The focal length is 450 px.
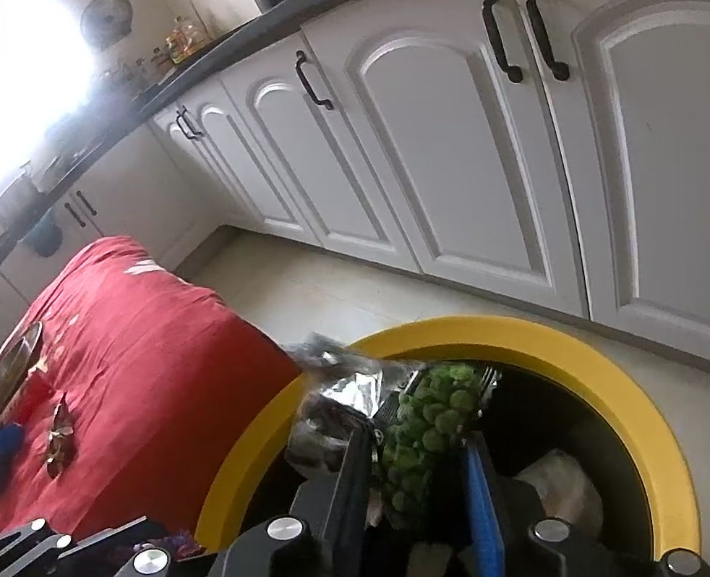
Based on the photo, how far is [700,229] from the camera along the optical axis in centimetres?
40.9

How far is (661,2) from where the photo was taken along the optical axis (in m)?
0.274

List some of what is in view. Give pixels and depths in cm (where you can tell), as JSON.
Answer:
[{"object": "blue scrap", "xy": [1, 447]}, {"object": "green pea packet", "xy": [430, 432], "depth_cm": 10.6}, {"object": "round metal plate", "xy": [11, 378]}]

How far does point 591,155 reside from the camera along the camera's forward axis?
0.472 m

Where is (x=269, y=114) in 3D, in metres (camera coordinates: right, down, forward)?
(-0.204, -0.399, 0.953)

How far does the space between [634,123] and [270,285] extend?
1246 millimetres

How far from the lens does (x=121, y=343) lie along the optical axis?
0.339 meters

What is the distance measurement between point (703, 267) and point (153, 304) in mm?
624

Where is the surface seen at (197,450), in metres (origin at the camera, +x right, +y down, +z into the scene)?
(-0.105, 0.101, 0.262)

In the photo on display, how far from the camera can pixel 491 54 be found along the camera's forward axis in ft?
1.552

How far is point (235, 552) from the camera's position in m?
0.069

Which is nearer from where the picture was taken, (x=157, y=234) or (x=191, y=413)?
(x=191, y=413)

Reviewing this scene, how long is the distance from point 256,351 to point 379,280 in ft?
2.988

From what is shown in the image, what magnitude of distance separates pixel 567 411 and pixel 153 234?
1.827 m

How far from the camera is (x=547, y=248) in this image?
2.141 ft

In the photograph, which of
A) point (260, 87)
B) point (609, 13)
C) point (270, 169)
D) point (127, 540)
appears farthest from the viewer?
point (270, 169)

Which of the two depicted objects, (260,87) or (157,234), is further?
(157,234)

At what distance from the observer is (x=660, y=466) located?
0.144 m
